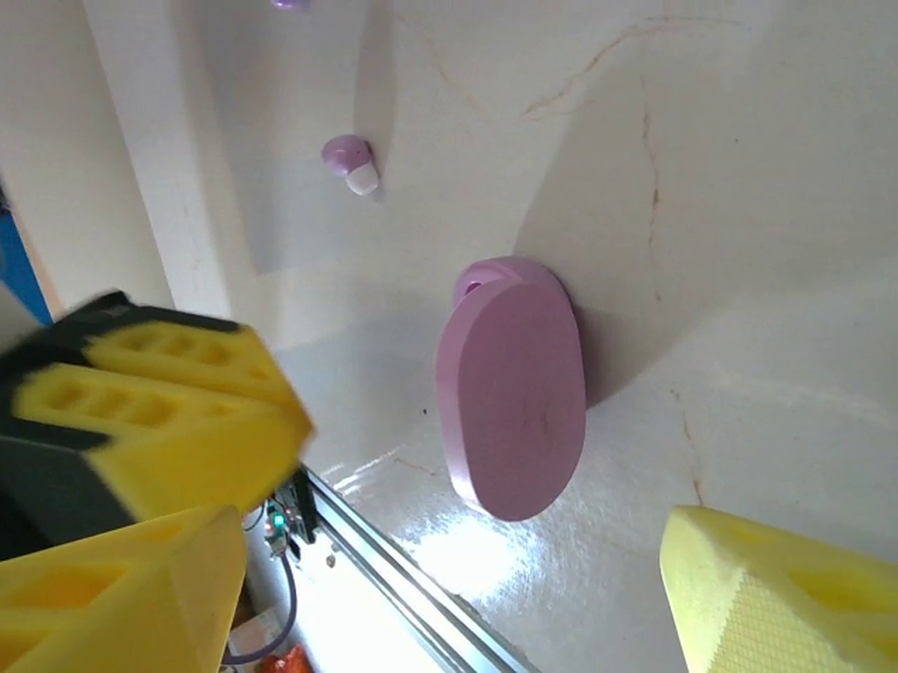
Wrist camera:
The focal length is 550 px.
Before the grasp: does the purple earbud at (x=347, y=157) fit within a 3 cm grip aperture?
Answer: yes
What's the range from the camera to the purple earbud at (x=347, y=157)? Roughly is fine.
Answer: ~21 cm
